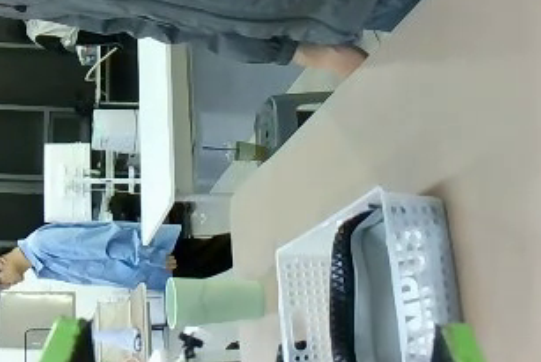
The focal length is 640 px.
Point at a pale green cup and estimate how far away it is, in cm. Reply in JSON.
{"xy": [196, 301], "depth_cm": 102.7}
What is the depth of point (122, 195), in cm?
428.0
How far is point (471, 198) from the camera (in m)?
0.535
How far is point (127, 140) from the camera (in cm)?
456.6
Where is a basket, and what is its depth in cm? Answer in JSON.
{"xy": [423, 301], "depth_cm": 53.0}
